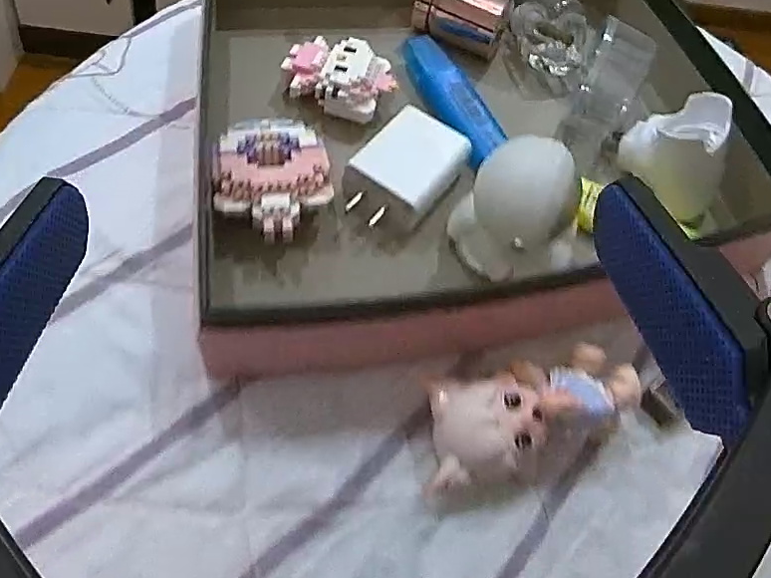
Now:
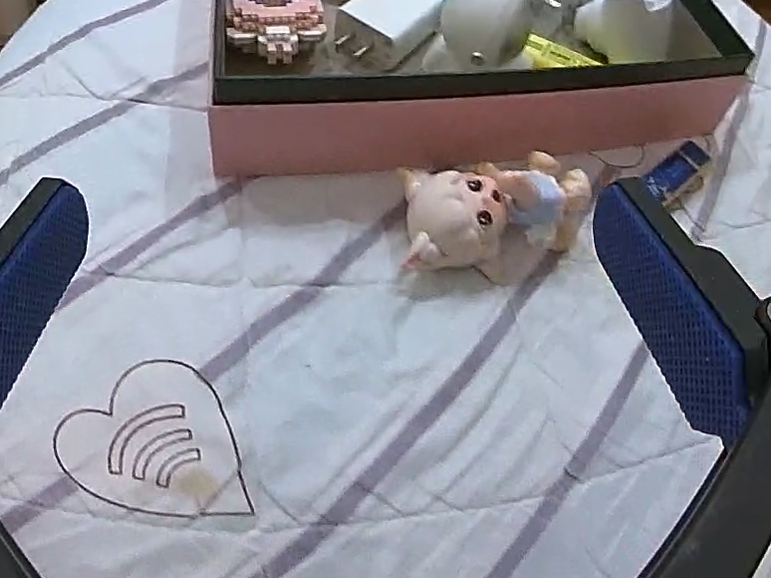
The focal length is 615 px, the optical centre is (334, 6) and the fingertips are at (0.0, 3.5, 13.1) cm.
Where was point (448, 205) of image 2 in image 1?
[484, 433]
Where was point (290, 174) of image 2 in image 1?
[294, 374]
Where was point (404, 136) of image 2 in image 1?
[429, 334]
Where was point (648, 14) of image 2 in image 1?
[707, 155]
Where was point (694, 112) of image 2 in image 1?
[748, 257]
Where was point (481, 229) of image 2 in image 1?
[519, 452]
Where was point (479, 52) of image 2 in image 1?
[521, 239]
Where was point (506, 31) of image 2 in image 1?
[555, 214]
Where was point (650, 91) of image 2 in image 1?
[708, 253]
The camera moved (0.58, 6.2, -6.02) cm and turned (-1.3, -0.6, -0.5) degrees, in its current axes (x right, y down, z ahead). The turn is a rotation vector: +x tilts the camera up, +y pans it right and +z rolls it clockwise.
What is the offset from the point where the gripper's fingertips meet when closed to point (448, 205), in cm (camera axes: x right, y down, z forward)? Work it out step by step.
Match in image 1: (484, 433)
Lens distortion: too large to triangulate
Depth by eye ~ 22.8 cm
Right of the camera ~ 4.5 cm
Down from the camera ~ 7.8 cm
From the fingertips = (right, down, depth) - fingertips = (4.5, 7.8, 22.8) - (0.0, 3.5, 13.1) = (4.5, 4.3, 9.7) cm
Between the fingers? no
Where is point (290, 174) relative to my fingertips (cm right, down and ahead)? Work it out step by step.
Match in image 1: (294, 374)
Lens distortion: too large to triangulate
Depth by eye ~ 27.0 cm
Right of the camera ~ -2.0 cm
Down from the camera ~ 7.6 cm
From the fingertips = (right, down, depth) - fingertips = (-2.0, 7.6, 27.0) - (0.0, 3.5, 13.1) = (-2.0, 4.1, 13.9) cm
Between the fingers? no
